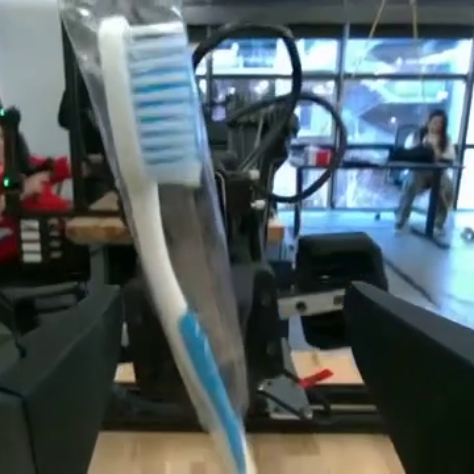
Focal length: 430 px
**Estimate the sideways and vertical offset of the toothbrush from the gripper's line of sight. I need it in m. Round it. Return JSON. Positive means right and up.**
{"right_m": -0.02, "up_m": 0.06}

**How deep is the toothbrush relative to the fingertips, in the gripper's pointing direction, in m? Round it. Return JSON.**
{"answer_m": 0.02}

